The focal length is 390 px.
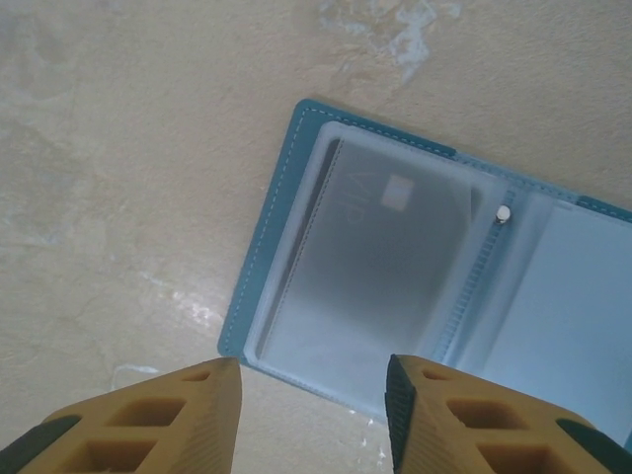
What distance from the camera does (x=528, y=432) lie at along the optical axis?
6.1 cm

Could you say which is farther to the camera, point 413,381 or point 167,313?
point 167,313

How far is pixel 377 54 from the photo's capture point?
137 mm

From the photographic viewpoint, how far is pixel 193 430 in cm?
6.1

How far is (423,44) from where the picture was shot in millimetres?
134

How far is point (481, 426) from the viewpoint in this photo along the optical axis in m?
0.074

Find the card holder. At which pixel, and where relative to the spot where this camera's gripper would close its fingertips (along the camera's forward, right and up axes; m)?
[563,296], offset (0.038, 0.085, 0.013)

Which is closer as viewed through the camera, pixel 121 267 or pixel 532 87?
pixel 532 87

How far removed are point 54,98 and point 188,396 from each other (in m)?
0.146

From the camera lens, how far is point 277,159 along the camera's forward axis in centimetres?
14.6

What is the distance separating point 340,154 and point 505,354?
0.300 feet

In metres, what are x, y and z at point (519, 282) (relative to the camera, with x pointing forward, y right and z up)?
(0.133, 0.071, -0.017)

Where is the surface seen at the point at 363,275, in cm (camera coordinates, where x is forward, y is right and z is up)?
(13.8, 1.8, -1.4)

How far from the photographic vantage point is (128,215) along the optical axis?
0.520ft

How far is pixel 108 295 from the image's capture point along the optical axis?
165mm

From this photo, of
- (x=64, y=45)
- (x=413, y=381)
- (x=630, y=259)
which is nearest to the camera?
(x=413, y=381)

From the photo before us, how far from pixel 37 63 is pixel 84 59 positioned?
21 millimetres

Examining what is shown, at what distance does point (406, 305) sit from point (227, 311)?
7.1cm
